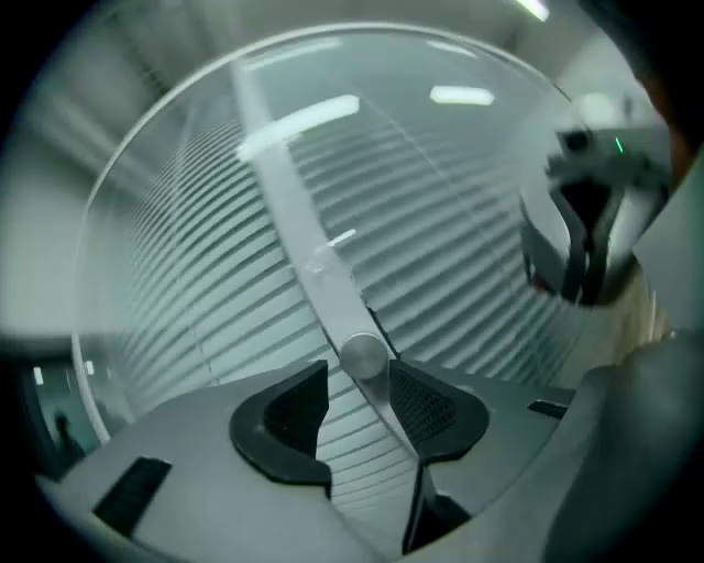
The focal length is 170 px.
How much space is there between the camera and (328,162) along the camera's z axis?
17.0cm

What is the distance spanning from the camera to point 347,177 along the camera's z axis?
167mm

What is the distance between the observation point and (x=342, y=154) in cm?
17.1
